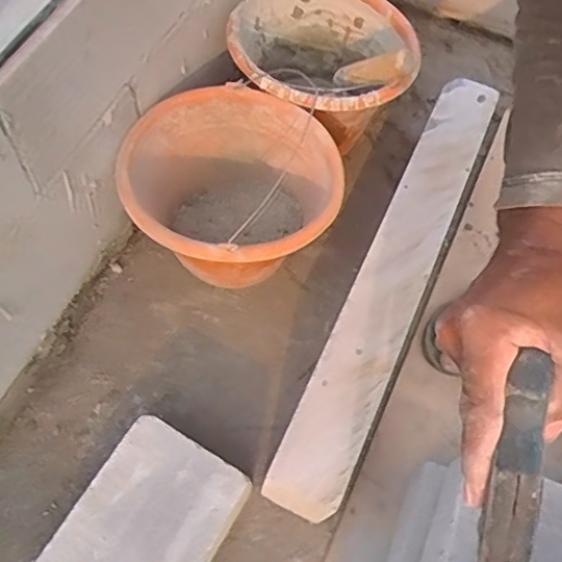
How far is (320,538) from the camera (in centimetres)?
69.2

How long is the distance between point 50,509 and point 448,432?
1.578 feet

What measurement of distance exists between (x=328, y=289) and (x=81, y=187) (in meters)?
0.35

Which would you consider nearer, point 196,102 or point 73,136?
point 73,136

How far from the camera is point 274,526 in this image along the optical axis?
2.277 feet

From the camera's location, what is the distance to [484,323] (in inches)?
11.66

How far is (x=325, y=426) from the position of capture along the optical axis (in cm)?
60.5

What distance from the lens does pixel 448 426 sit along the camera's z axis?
74.6 cm

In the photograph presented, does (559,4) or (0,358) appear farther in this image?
(0,358)

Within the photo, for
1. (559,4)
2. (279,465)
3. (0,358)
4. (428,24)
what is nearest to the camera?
(559,4)

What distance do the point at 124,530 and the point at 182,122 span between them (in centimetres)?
48.5

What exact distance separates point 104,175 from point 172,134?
0.11 metres

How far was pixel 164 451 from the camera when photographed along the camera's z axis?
0.65 meters

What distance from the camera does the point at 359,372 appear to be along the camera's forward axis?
63.3 cm

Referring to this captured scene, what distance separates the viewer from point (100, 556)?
1.985 ft

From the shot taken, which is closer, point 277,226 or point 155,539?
point 155,539

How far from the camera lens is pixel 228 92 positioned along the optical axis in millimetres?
753

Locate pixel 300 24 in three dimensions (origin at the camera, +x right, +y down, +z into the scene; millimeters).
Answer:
(29, -392, 921)

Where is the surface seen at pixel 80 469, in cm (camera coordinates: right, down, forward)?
(-23.8, 22.4, 71.5)

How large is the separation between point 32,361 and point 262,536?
0.35 metres

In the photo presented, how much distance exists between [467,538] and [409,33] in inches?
26.08

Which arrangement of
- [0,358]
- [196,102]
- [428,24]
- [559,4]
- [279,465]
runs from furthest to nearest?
[428,24], [196,102], [0,358], [279,465], [559,4]

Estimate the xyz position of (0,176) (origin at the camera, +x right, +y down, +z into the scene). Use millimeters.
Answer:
(-254, -95, 545)
